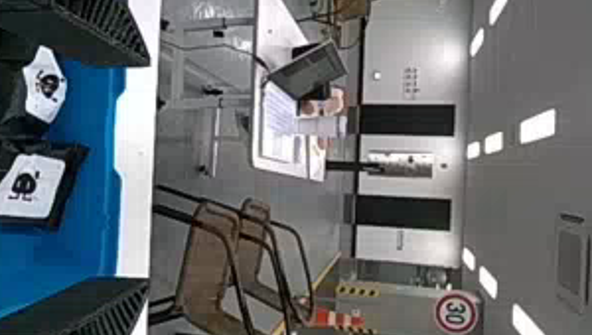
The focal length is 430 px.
**Question:** Of the point at <448, 38> and the point at <549, 38>, which sits deeper in the scene?
**Answer:** point at <448, 38>

**Question:** Distance of the point at <125, 188> from the lens (feet)?
**Answer:** 1.9

**Question:** i need the depth for the point at <200, 310>
[feet]
**Answer:** 5.2

**Question:** What's the depth to the point at <220, 14> (feet)?
**Answer:** 9.0

